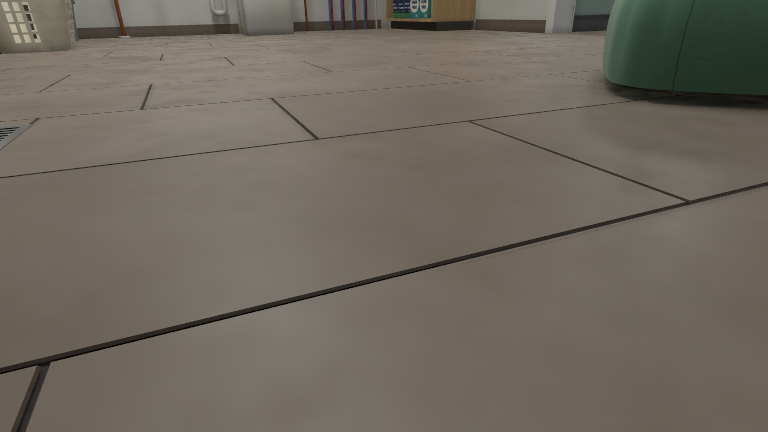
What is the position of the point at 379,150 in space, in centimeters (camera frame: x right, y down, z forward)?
(-0.5, -6.8, 46.4)

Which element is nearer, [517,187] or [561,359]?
[561,359]

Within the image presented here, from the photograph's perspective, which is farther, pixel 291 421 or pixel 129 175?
pixel 129 175

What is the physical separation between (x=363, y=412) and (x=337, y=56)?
4.717 feet

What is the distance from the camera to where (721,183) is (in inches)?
14.19

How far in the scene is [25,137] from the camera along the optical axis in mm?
545

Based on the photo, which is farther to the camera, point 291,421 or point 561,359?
point 561,359

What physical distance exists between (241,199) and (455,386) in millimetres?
238

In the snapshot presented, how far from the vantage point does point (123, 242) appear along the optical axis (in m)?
0.286

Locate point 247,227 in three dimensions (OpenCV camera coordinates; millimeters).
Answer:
(-93, 8, 303)

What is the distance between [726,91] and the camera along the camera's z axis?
24.30 inches

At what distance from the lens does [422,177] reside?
38.7 centimetres

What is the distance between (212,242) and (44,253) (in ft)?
0.330

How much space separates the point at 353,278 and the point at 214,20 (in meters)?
3.584

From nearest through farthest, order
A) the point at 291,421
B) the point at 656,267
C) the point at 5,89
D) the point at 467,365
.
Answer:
the point at 291,421
the point at 467,365
the point at 656,267
the point at 5,89

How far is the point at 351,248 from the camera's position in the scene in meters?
0.273

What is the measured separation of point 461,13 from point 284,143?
2.975 metres

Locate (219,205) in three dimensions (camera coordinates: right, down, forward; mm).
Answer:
(-125, -8, 339)

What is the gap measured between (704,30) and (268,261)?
26.15 inches

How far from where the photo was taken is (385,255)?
0.265m

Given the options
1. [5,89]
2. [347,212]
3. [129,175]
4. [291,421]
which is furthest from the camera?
[5,89]

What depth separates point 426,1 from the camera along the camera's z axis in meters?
3.106

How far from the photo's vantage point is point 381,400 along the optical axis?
6.54 inches
